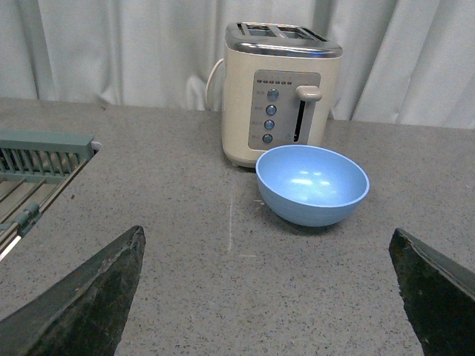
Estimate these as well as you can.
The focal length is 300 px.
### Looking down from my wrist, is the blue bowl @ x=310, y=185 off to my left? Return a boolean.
False

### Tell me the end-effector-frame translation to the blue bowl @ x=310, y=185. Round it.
Move the gripper 9 cm to the right, 15 cm down and 28 cm forward.

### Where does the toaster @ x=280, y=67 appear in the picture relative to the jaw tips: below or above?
In the picture, the toaster @ x=280, y=67 is above the jaw tips.

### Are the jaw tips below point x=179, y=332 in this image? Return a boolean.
False.

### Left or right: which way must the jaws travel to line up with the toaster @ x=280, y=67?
Right, judging by the image.

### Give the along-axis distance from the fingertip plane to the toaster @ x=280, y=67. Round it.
31 cm along the approach axis.

